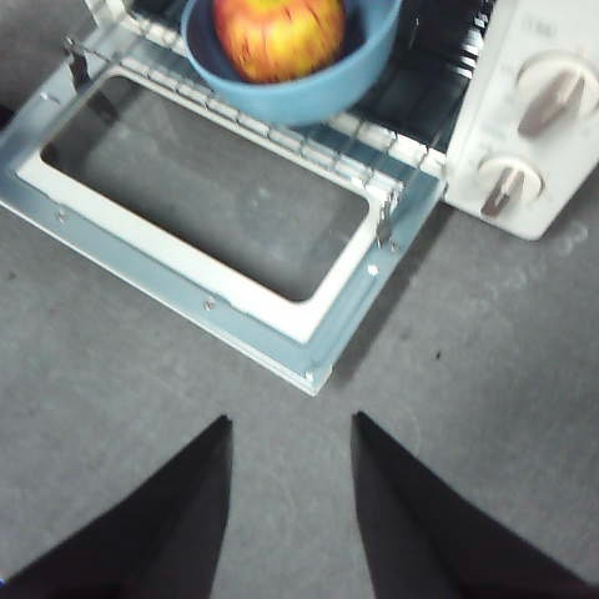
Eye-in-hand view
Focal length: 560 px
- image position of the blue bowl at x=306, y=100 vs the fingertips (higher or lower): higher
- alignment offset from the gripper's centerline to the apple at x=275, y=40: left: 1 cm / up: 9 cm
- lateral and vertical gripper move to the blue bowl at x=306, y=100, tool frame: right: 1 cm / up: 6 cm
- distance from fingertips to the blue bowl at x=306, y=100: 21 cm
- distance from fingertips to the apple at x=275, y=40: 23 cm
